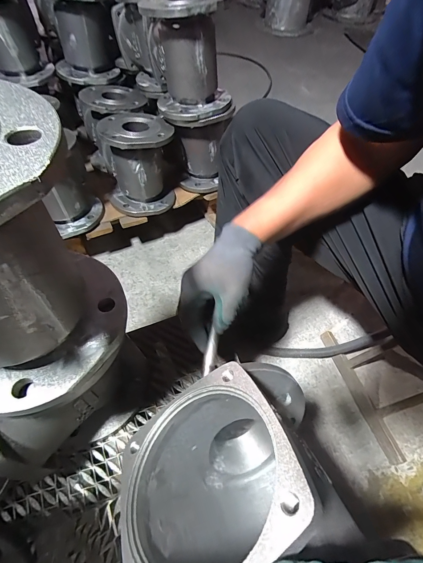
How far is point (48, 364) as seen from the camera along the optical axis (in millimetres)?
277

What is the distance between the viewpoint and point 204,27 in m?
0.646

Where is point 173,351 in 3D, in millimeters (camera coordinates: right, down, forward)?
(-67, 124, 523)

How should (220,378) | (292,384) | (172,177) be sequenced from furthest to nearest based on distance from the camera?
(172,177), (292,384), (220,378)

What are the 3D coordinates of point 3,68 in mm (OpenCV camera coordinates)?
(-527, -541, 756)

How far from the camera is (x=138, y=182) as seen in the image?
0.776 meters

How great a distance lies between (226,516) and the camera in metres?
0.317

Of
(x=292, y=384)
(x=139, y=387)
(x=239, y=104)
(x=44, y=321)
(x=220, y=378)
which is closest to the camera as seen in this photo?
(x=44, y=321)

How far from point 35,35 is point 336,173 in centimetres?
98.6

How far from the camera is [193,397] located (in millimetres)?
297

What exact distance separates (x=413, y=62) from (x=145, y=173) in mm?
629

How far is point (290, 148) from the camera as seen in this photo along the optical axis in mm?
452

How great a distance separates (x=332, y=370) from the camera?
71.6cm

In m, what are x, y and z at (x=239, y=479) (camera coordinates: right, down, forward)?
(0.034, 0.235, 0.355)

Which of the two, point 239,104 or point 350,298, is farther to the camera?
point 239,104

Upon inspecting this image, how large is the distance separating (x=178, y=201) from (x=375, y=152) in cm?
60.1

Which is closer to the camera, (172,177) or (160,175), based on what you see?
(160,175)

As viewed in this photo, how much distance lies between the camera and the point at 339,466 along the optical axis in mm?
594

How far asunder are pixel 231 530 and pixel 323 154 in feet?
1.426

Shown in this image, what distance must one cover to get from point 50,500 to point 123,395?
15.1cm

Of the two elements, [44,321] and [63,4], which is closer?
[44,321]

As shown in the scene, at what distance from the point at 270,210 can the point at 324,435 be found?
20.15 inches

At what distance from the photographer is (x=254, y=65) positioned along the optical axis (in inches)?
66.09
